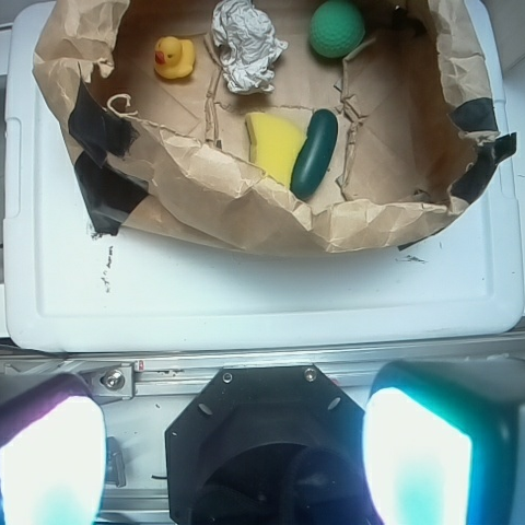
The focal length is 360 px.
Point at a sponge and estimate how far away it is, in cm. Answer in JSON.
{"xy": [273, 143], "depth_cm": 26.3}
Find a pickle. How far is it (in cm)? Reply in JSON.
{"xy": [314, 153], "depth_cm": 26.2}
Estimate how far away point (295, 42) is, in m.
0.288
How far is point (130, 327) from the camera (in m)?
0.295
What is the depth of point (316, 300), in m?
0.291
